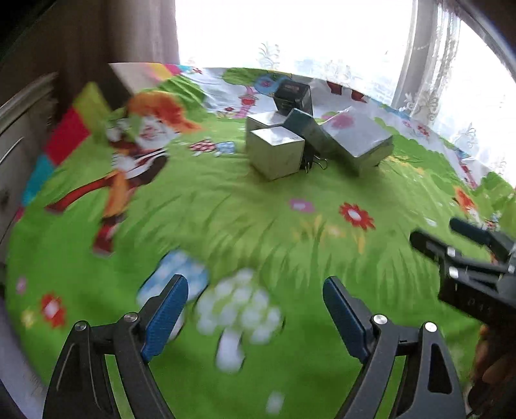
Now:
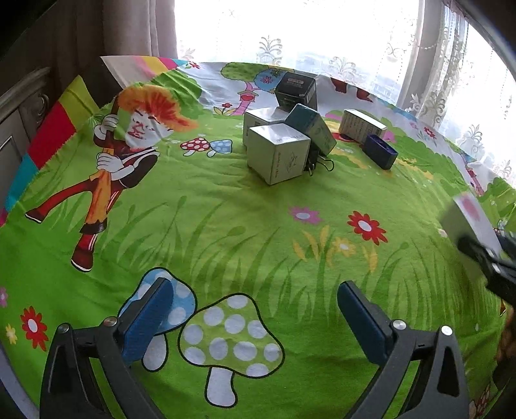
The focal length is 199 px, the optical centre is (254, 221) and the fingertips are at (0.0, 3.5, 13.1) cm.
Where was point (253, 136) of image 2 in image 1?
[253, 138]
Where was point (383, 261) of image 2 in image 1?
[371, 245]
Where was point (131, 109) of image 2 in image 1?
[141, 113]
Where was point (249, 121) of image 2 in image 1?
[250, 124]
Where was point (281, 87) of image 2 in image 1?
[278, 93]
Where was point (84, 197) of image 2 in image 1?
[102, 193]
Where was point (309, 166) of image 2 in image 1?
[305, 165]
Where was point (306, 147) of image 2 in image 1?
[301, 148]
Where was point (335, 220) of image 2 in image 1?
[328, 210]
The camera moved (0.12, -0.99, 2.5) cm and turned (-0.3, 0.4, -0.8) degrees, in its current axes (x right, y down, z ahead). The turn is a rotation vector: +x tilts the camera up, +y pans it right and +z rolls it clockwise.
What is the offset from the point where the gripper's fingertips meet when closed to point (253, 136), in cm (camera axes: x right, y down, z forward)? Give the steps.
In image 1: (253, 138)
Lens distortion: small
With the camera's turn undone = (253, 138) rotated by (0.3, -0.4, 0.8) degrees = (253, 137)
Disparity in y = 137 − 136 = 1 px, too small to triangulate
Depth by eye ≈ 17.1 cm
Right of the camera ≈ -0.1 cm
Down from the camera ≈ -7.8 cm
From the fingertips = (right, down, depth) − fingertips = (-0.1, -7.8, 17.1) − (0.0, 3.5, 13.1) = (-0.1, -11.3, 4.0) cm
Would the fingertips close on that exact spot? no
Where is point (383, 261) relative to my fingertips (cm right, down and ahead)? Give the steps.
In image 1: (371, 245)
Lens distortion: too large to triangulate
Depth by eye ≈ 13.5 cm
Right of the camera ≈ 10.5 cm
Down from the camera ≈ 3.2 cm
From the fingertips = (right, down, depth) − fingertips = (10.5, 3.2, 13.5) − (0.0, 3.5, 13.1) = (10.5, -0.3, 0.4) cm
Would the fingertips close on that exact spot? no
